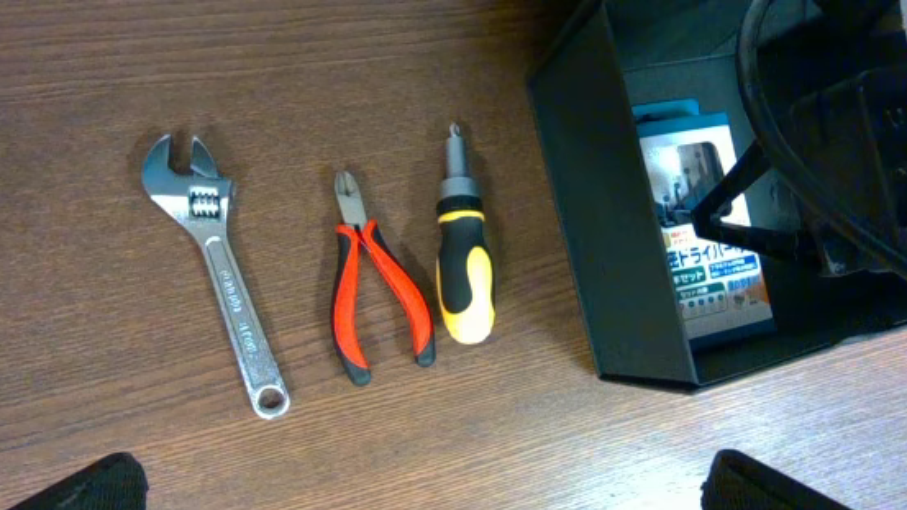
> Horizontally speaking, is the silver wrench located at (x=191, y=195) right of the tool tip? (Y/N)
N
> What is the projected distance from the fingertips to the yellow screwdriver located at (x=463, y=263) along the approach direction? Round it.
roughly 0.18 metres
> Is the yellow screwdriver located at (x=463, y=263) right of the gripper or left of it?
right
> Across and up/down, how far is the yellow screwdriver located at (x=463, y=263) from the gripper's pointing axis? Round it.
right by 0.01 metres; down by 0.03 metres
